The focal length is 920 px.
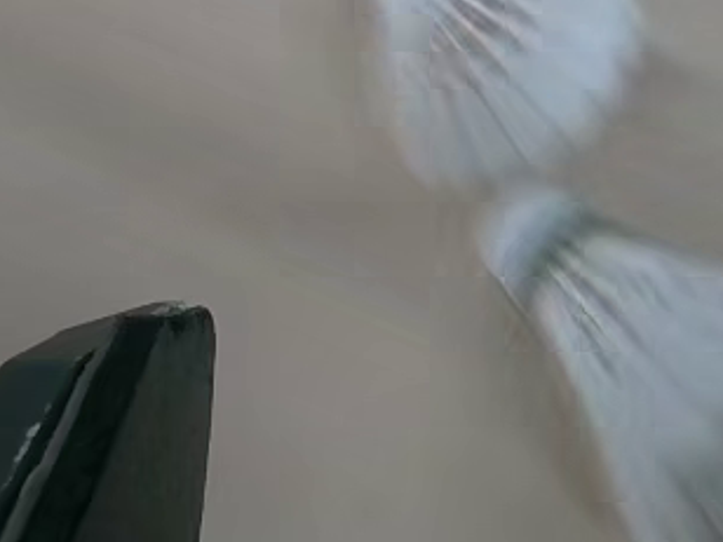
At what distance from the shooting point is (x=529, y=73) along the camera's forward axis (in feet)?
0.70

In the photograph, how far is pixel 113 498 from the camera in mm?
69

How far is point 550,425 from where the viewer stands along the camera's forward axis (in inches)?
6.88

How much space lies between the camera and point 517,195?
0.667 feet

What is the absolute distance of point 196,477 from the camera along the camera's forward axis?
0.09 metres

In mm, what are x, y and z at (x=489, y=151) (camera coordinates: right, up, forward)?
(30, 28, 210)

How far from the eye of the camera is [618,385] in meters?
0.18

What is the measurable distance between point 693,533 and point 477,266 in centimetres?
6.9

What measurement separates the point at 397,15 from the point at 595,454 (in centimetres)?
11.8

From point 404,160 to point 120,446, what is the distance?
5.78 inches

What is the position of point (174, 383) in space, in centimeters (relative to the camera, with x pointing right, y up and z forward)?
(-1.7, -1.1, 8.7)

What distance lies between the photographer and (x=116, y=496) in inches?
2.73

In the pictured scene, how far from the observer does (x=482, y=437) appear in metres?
0.17

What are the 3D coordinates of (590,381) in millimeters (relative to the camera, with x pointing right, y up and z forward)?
(45, -22, 179)

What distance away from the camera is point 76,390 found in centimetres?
7.3
